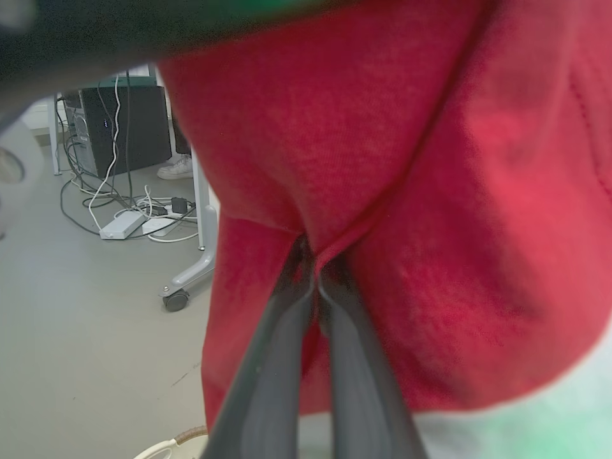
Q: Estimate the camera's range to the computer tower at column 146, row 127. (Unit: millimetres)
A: 1838 millimetres
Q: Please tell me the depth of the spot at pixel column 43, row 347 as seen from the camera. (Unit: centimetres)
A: 73.0 centimetres
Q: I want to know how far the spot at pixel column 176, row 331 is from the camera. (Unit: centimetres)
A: 79.6 centimetres
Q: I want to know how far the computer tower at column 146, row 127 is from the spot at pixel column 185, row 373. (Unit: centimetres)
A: 161.1 centimetres
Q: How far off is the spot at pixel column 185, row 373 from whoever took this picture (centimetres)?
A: 69.1 centimetres
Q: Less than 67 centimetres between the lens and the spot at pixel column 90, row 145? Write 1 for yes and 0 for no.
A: 0
